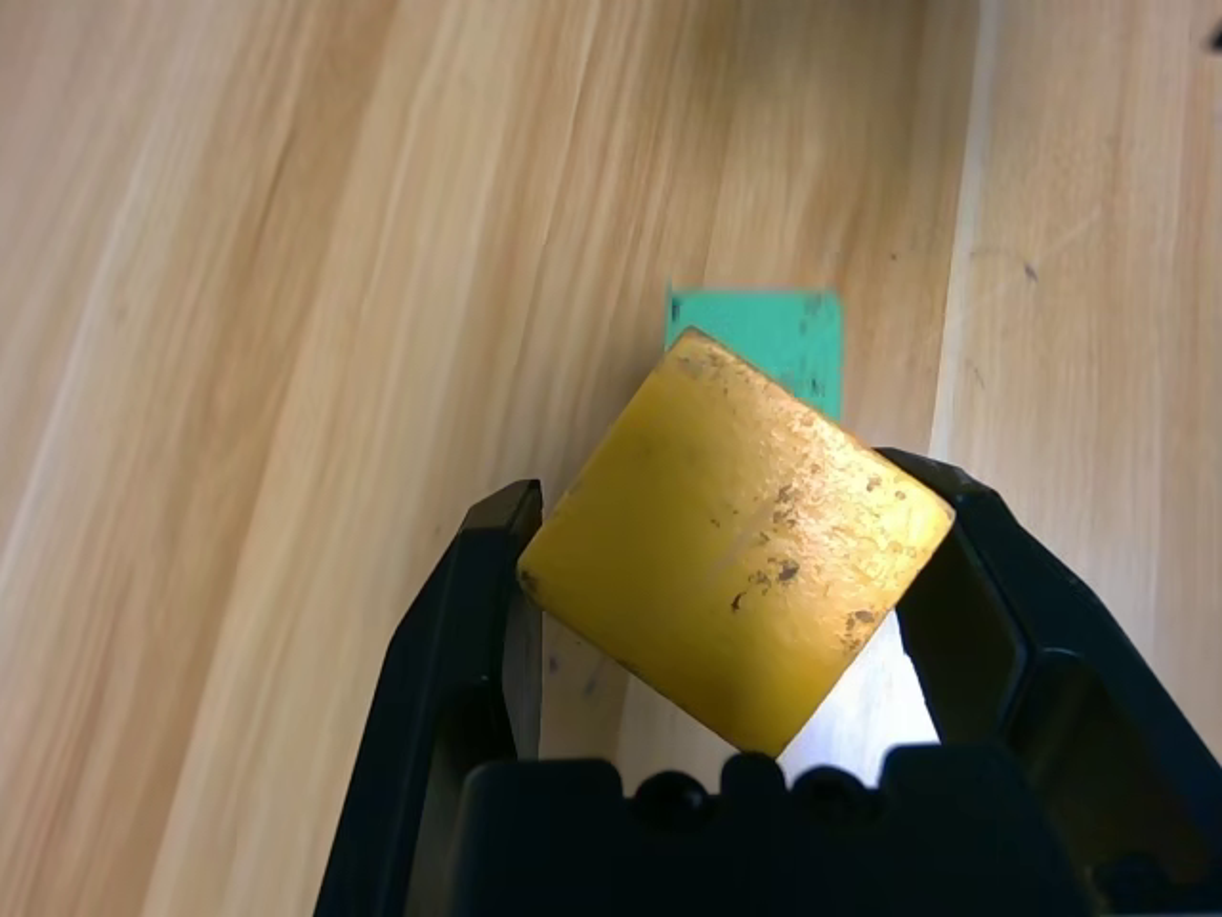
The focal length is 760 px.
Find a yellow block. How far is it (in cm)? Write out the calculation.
Location: (732, 543)
Edge pixels: (598, 451), (863, 640)
Span in pixels = sqrt((863 - 598)**2 + (640 - 451)**2) = 325 px
True span ~ 4.0 cm
Distance = focal length * true span / span in pixels = 760 * 4.0 / 325 = 9.4 cm
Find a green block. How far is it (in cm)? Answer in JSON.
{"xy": [787, 333], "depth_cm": 17.1}
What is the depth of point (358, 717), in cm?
24.1
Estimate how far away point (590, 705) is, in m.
0.234
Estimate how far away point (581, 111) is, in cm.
27.6
